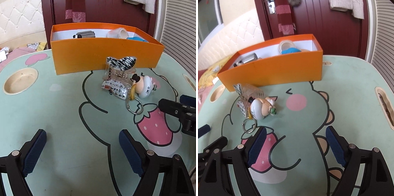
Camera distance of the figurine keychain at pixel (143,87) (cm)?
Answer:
14.7
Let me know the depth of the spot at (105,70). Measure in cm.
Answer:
20.3
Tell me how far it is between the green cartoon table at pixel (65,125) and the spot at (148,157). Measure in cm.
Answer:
9.7
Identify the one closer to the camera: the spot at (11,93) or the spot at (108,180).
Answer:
spot at (108,180)
